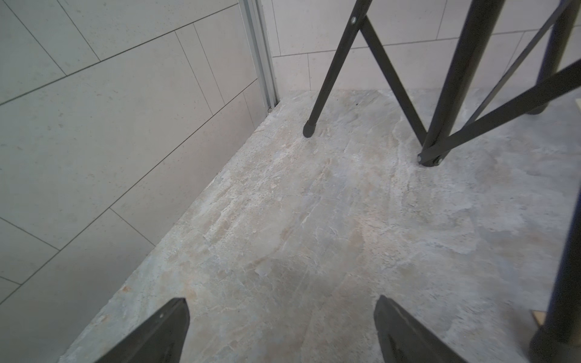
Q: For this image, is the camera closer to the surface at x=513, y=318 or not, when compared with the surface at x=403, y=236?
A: yes
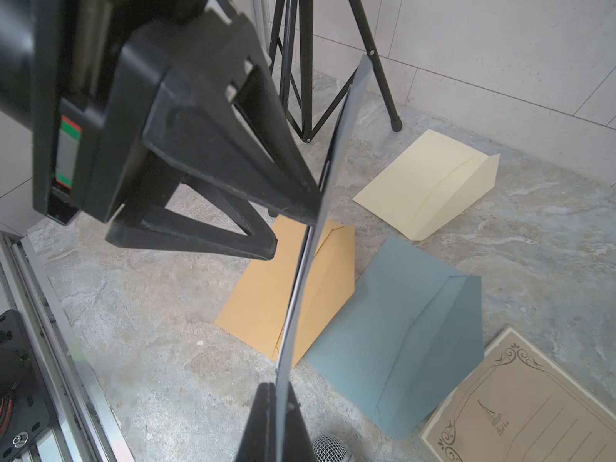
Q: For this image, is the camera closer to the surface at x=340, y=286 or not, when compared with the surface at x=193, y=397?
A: no
